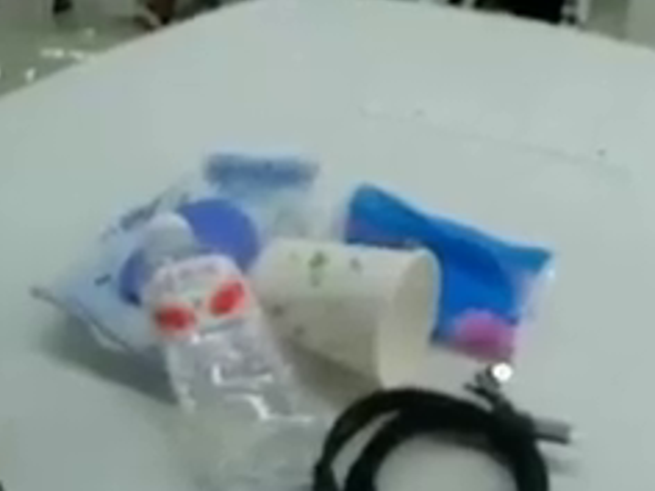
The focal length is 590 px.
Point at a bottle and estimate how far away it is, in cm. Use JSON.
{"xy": [251, 425], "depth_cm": 23.2}
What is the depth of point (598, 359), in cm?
31.3
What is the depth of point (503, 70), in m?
0.76
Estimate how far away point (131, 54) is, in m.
0.81
